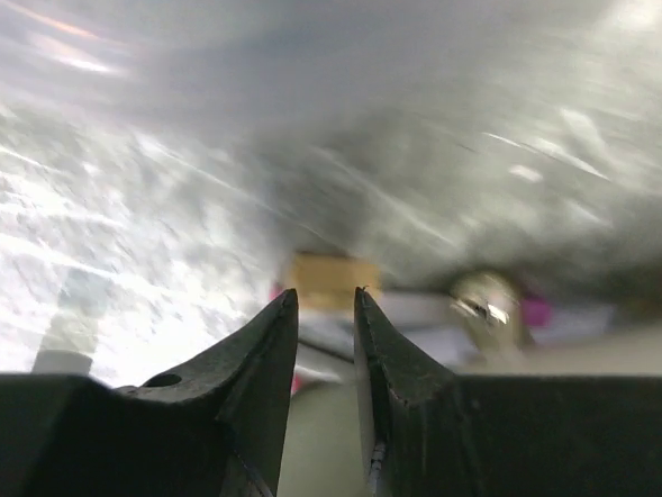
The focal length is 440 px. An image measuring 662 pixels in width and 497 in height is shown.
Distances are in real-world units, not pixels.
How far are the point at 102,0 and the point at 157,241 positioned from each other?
8.6cm

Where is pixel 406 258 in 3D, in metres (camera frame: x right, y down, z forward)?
(0.028, 0.004, 0.164)

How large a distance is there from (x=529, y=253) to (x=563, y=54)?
86 mm

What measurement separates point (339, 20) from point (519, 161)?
0.210ft

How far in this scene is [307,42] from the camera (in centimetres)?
8.9

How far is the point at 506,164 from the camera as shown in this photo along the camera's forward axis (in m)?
0.12

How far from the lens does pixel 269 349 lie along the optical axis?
0.317ft

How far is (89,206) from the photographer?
136 millimetres

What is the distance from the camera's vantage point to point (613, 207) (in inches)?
5.42

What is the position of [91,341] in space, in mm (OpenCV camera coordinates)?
(-129, 50, 240)

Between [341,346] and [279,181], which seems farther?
[341,346]

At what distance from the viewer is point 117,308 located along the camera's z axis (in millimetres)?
202

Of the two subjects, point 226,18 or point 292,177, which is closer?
point 226,18

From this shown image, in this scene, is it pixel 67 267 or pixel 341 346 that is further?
pixel 341 346

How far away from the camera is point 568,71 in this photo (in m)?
0.09

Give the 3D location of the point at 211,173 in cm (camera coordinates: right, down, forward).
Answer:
(-3.3, -2.1, 12.3)

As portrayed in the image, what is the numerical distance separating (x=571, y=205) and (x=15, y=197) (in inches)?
6.67

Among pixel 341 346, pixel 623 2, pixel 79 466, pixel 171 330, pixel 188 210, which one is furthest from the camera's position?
pixel 341 346

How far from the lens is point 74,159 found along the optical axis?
0.386 ft

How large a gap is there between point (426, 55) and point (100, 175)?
9.3cm

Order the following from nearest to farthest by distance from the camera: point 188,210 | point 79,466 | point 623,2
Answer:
point 79,466 → point 623,2 → point 188,210

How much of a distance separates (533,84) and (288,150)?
0.06m

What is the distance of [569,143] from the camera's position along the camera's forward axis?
11.3cm
